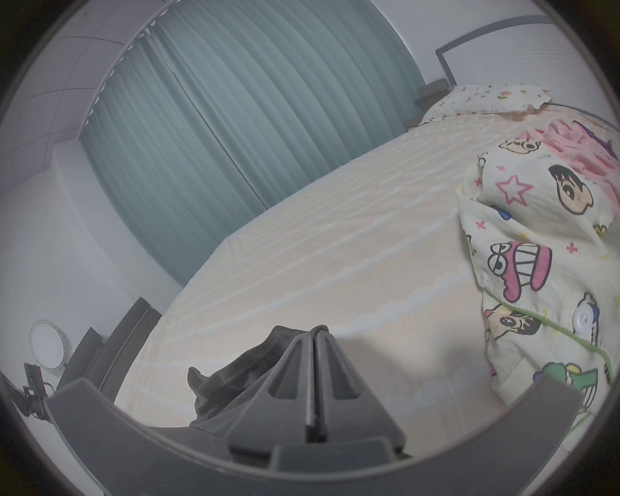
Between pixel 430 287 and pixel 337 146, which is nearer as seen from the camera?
pixel 430 287

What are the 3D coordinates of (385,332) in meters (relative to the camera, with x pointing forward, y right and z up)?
(0.126, 0.064, -0.072)

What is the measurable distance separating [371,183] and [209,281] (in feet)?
2.002

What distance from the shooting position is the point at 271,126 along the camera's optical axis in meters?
1.045

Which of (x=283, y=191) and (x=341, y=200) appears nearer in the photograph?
(x=341, y=200)

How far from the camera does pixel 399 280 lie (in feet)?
0.515

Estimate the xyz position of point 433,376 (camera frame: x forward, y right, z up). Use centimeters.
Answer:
(7.9, 8.3, -8.7)

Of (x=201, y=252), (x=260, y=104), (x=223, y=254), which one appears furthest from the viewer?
(x=201, y=252)

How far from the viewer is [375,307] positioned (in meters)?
0.149

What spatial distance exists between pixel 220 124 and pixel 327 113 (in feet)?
2.701

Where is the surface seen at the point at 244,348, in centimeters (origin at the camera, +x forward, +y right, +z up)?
(19.3, -8.6, -13.3)

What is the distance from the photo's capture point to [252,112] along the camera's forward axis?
98.1 cm

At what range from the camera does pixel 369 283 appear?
17.6 cm

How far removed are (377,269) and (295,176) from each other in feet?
3.997

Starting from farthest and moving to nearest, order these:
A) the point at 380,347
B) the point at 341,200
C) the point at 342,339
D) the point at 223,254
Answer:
the point at 223,254 → the point at 341,200 → the point at 342,339 → the point at 380,347

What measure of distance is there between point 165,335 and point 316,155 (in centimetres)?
134.2

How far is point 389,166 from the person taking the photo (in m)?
0.449

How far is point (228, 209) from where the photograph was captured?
4.591ft

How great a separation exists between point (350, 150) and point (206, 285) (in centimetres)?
126.5

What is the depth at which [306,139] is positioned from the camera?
3.630ft

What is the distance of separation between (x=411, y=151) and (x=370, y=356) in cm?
61.0

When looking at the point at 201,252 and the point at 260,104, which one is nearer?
the point at 260,104

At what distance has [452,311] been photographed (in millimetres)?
103
